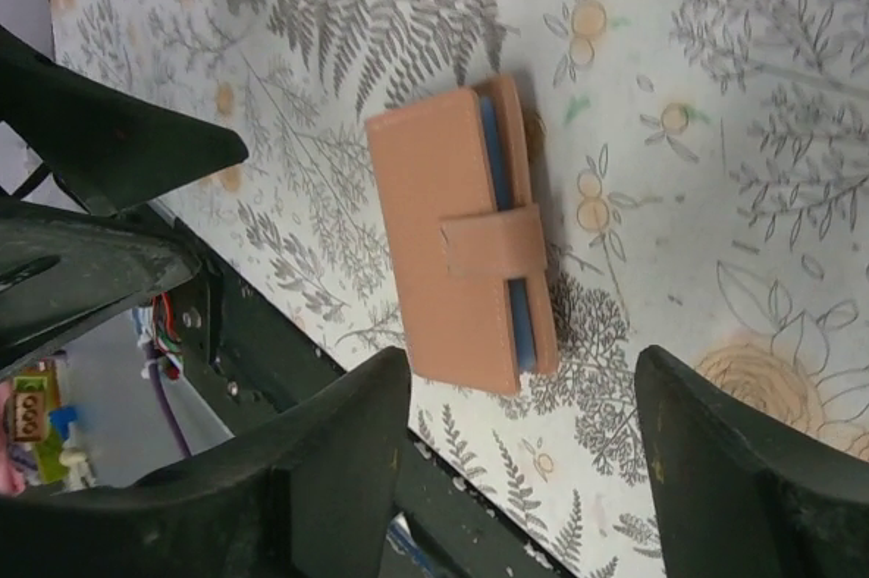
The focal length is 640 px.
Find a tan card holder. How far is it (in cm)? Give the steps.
Position in the image: (466, 247)
Endpoints: (439, 95), (494, 392)
Size in pixels = √((494 − 439)² + (392 − 95)²) = 302 px
Actual size ≈ 10.3 cm
Distance from the camera = focal length × actual size ÷ size in pixels = 640 × 10.3 ÷ 302 = 21.8 cm
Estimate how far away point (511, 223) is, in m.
0.205
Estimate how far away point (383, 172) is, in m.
0.241
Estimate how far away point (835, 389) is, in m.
0.172
